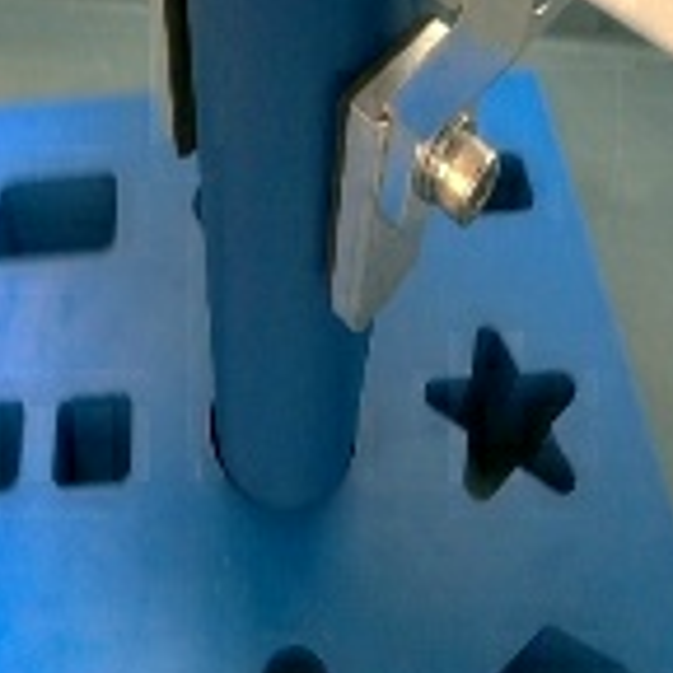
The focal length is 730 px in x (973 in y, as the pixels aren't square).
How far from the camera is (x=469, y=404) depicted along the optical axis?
25.2 centimetres

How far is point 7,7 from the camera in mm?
354

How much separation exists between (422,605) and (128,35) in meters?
0.260

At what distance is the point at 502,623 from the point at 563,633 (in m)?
0.016

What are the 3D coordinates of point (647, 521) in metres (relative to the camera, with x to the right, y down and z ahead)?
(0.085, 0.038, 0.211)

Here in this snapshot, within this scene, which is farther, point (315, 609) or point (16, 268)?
point (16, 268)

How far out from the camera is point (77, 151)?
0.254 m

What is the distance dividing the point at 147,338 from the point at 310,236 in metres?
0.101

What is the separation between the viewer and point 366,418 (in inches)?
8.54

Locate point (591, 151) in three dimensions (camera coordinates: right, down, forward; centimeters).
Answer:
(11.3, -6.2, 34.0)

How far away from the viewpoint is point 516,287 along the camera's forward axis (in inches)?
9.54

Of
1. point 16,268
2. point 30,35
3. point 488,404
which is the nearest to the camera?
point 16,268

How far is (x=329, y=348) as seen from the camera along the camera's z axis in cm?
16.1

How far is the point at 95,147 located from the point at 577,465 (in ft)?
0.583

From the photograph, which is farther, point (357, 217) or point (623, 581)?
point (623, 581)

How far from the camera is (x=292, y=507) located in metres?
0.201

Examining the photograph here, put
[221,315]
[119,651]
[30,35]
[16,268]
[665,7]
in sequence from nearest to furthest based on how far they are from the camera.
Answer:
[665,7], [221,315], [119,651], [16,268], [30,35]

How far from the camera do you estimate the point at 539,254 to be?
0.249 meters

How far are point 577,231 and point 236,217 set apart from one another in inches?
6.05

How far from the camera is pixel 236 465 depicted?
0.195 metres

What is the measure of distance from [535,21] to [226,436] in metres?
0.120

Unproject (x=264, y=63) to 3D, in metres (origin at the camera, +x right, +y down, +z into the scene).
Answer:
(-0.012, -0.032, 0.114)

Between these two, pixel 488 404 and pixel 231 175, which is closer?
pixel 231 175
